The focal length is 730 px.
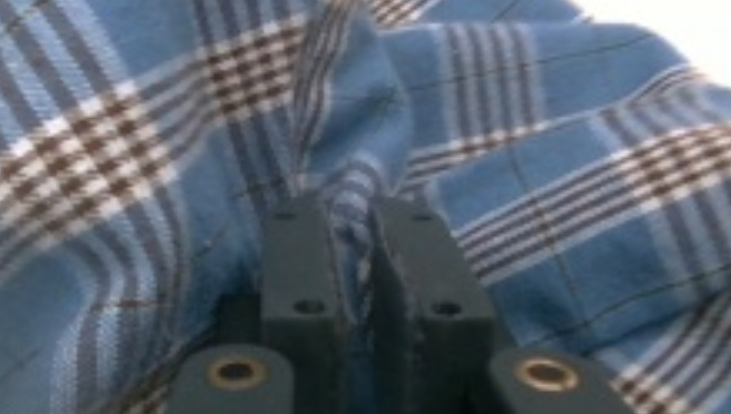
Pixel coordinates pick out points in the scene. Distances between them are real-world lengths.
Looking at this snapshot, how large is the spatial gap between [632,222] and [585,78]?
48 millimetres

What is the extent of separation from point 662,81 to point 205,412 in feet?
0.398

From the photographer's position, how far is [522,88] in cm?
15.2

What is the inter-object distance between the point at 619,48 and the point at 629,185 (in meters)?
0.049

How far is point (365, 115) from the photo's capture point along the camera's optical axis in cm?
13.9

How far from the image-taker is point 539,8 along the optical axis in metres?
0.168

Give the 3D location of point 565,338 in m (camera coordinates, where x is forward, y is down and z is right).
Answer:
(0.114, 0.020, 0.030)

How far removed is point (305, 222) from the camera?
108mm

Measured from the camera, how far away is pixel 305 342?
80 millimetres

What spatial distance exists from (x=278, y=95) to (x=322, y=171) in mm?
17

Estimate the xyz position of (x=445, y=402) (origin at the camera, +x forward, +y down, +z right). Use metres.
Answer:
(0.083, 0.022, 0.009)

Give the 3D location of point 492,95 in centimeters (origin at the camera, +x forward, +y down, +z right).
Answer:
(15.1, -2.3, 2.5)

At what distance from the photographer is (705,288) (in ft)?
0.367

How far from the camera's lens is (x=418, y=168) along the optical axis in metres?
0.141

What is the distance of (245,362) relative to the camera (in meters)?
0.073

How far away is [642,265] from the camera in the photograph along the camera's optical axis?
11.2 cm
